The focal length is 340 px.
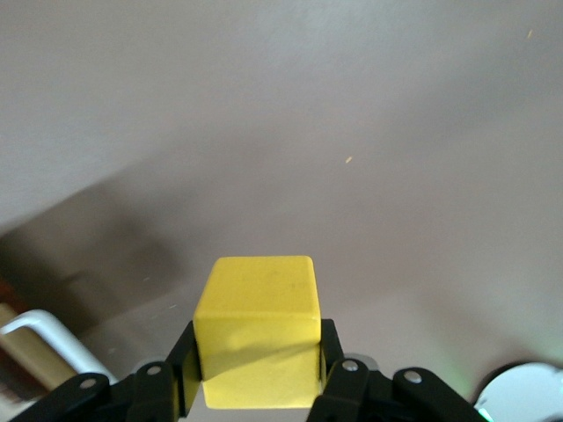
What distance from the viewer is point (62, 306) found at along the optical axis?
46.3cm

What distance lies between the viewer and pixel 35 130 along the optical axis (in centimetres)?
38.0

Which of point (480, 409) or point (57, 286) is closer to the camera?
point (57, 286)

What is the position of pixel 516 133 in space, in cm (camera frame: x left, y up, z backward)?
(-28.9, 9.8, -41.9)

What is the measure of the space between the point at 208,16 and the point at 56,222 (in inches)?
12.07

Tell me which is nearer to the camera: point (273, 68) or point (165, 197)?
point (273, 68)

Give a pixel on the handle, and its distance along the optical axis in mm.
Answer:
[44, 338], 319 mm

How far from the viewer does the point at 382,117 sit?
401 mm

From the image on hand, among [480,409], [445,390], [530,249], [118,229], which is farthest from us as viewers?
[480,409]

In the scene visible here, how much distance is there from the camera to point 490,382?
0.562m

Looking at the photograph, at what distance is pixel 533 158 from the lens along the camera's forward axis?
1.417ft

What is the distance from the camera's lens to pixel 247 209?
432 mm

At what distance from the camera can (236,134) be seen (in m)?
0.398

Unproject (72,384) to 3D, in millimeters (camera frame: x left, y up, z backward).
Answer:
(65, -53, -105)

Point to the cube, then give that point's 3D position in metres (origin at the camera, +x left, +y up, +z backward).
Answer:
(258, 316), at (0.009, -0.039, -0.127)

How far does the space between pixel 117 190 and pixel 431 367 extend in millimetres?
543

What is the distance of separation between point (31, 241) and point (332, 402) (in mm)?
474

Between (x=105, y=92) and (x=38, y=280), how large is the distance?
0.875 ft

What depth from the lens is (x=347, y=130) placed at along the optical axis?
0.404 metres
